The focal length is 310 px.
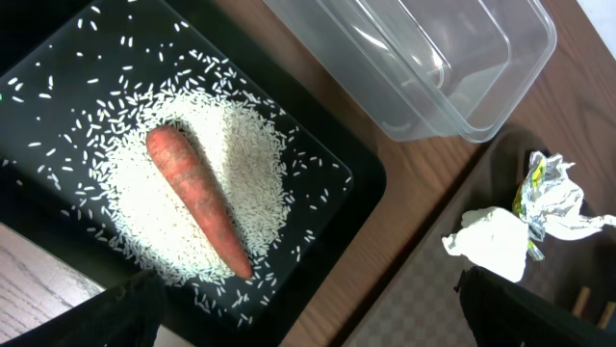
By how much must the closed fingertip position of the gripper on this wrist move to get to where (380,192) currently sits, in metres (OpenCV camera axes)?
(0.058, -0.019, 0.161)

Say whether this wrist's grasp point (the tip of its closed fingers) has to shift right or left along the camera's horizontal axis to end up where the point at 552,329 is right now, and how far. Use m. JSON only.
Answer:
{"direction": "right", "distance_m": 0.049}

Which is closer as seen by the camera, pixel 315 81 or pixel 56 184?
pixel 56 184

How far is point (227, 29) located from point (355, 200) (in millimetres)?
172

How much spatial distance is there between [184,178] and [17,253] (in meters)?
0.12

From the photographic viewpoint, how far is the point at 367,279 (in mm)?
290

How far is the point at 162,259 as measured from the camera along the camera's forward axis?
232 millimetres

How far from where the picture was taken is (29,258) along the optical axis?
0.21 m

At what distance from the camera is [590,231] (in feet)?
1.05

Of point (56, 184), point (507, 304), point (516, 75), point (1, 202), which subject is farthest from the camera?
point (516, 75)

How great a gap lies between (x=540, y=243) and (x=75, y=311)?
43.9cm

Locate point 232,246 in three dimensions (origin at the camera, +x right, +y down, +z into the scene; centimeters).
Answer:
(-5.8, 5.3, 23.2)

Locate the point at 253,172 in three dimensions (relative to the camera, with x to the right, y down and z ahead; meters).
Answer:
(-0.046, -0.002, 0.256)

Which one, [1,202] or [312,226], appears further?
[312,226]

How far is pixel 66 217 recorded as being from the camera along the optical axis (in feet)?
0.71

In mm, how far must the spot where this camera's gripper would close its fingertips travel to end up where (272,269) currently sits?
172

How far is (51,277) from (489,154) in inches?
15.83

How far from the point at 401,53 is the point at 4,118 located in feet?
0.88

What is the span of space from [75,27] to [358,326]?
12.86 inches

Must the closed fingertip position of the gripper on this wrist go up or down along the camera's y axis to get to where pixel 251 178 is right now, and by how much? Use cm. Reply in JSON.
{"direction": "up", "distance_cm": 3.0}

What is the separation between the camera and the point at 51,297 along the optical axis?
0.700 feet

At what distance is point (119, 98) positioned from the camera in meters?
0.23

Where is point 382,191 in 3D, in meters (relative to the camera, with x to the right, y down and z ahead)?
(0.058, 0.014, 0.254)

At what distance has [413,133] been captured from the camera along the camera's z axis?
269 millimetres

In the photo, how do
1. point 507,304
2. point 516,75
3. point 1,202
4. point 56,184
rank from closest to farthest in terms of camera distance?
point 507,304
point 1,202
point 56,184
point 516,75

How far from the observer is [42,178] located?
212mm

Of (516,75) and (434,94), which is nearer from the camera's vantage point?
(434,94)
